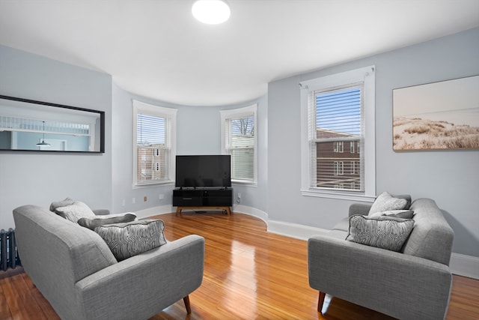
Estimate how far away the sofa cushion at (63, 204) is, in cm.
216.2
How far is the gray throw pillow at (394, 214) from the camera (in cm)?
194.0
